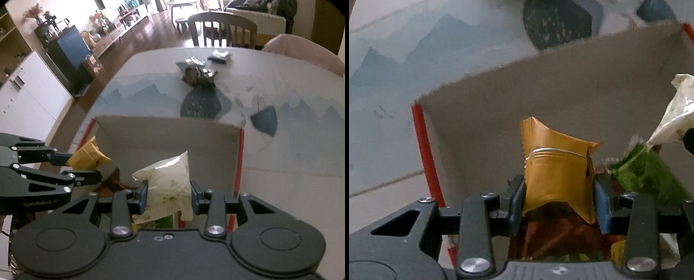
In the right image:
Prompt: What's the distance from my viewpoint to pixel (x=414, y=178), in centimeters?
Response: It's about 31.3 cm away.

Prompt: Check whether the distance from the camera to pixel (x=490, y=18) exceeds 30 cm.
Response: Yes

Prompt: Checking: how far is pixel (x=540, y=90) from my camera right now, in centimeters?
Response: Estimated at 27.3 cm.

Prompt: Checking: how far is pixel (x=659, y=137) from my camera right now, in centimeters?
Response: It's 16.6 cm away.

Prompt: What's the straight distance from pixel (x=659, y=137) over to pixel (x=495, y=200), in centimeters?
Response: The distance is about 11.6 cm.

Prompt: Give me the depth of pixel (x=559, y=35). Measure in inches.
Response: I'd estimate 14.5 in.

